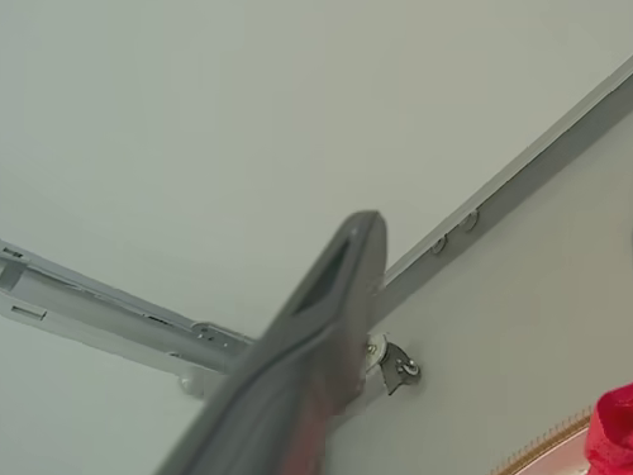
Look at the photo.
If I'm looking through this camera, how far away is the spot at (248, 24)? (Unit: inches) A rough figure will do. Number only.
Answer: 27
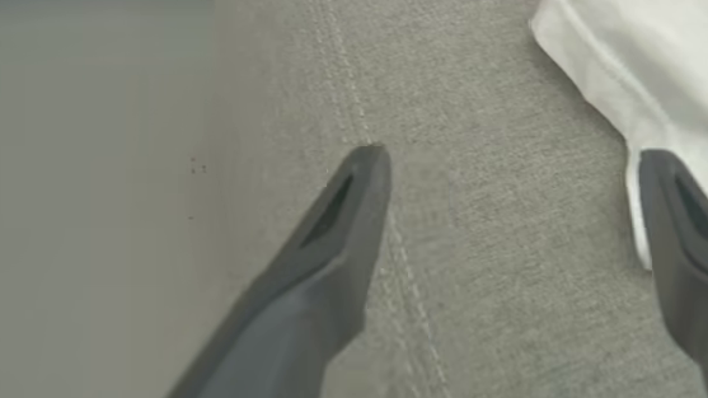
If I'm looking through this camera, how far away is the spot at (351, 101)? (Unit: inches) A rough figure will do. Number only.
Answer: 9
